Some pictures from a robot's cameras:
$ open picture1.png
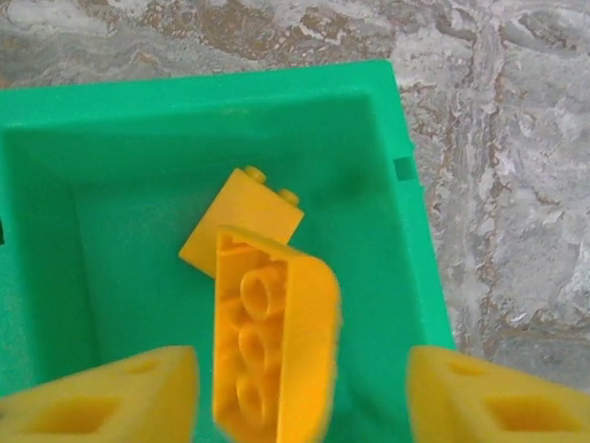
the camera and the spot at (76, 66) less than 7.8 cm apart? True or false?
False

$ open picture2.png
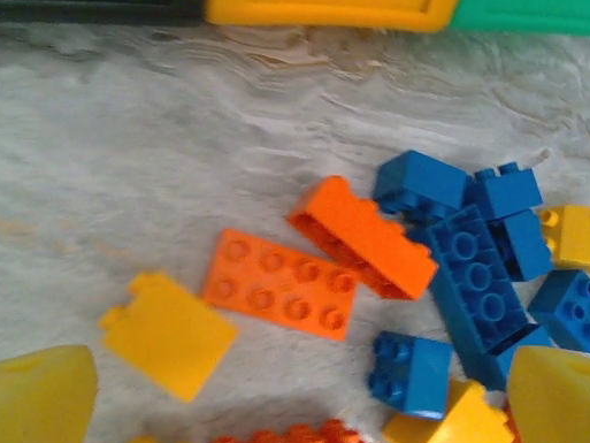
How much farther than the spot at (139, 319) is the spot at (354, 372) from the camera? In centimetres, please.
Around 5.4 cm deeper.

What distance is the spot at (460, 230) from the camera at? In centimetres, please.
Estimated at 22.5 cm.

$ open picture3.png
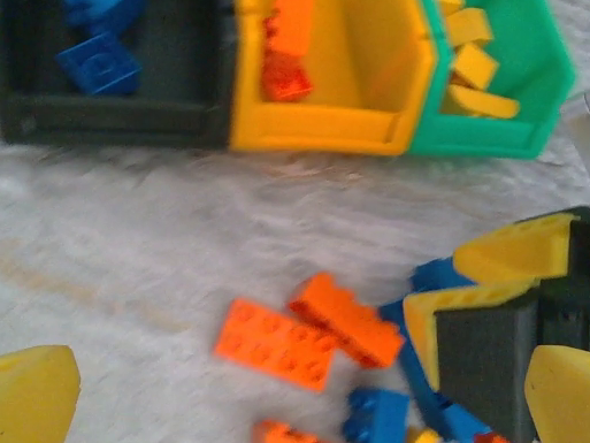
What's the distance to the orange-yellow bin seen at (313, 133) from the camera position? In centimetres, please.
Roughly 27.7 cm.

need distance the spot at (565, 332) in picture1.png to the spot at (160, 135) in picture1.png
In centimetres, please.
Best guess: 22.8 cm.

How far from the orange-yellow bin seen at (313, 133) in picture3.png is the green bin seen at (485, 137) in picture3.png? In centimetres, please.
Just about 13.2 cm.

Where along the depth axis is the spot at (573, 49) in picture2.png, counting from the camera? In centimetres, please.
Somewhere near 28.9 cm.

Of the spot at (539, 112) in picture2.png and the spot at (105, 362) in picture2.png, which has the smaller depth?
The spot at (105, 362) in picture2.png, by the look of it.

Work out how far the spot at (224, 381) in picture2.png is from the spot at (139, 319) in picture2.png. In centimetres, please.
I'd say 5.5 cm.

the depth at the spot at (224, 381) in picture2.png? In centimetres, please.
It's about 19.6 cm away.

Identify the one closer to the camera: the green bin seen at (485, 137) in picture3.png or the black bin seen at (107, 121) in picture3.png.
The black bin is closer to the camera.

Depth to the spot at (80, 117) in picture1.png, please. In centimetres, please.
The camera is 11.4 cm from the spot at (80, 117) in picture1.png.

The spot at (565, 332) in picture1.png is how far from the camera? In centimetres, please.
Its depth is about 24.1 cm.

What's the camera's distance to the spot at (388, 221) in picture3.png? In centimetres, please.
It's about 32.0 cm away.

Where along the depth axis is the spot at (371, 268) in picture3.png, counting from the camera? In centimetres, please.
30.4 cm or so.

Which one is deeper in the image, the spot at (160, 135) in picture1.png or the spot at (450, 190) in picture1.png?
It would be the spot at (450, 190) in picture1.png.

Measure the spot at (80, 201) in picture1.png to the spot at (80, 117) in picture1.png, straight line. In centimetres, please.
Close to 7.4 cm.

